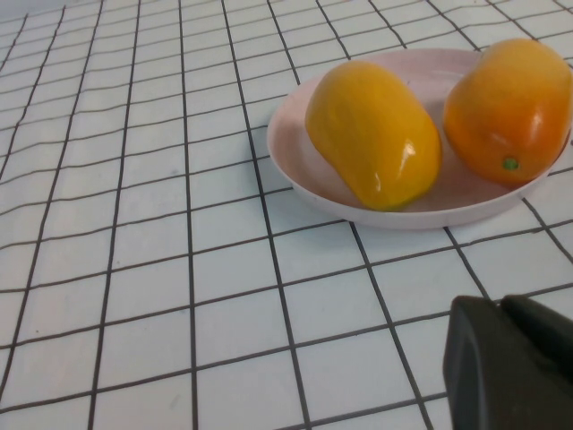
> What's the distance from my viewpoint to the pale pink plate?
Close to 12.2 in.
> Measure the width of the mango at (x=369, y=125) from the image.
Best guess: 2.4 in.
